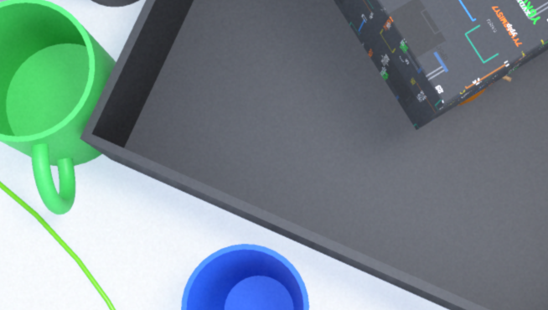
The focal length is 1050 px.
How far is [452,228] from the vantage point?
2.087 feet

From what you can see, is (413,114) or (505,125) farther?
(505,125)

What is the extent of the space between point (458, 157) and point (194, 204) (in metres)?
0.17

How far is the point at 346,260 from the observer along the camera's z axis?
60.6cm

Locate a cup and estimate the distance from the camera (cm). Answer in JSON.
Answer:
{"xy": [245, 308], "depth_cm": 63.8}

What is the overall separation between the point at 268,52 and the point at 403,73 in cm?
13.9

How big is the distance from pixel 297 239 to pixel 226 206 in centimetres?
4.6

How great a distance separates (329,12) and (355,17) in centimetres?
9.6

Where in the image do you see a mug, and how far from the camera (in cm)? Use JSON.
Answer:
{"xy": [33, 87], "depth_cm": 67.2}

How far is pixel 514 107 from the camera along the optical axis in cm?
64.5

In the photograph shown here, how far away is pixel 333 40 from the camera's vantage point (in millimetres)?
662

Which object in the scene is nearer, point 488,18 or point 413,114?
point 488,18

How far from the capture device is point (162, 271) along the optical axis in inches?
25.57

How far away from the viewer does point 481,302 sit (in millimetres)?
627

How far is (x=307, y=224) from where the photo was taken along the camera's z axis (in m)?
0.64

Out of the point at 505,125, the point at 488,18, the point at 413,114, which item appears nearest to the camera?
the point at 488,18

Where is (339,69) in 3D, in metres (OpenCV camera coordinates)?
(0.041, -0.053, 0.658)

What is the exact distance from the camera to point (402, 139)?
648mm

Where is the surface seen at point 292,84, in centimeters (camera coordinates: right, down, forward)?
(1.2, -4.4, 65.9)
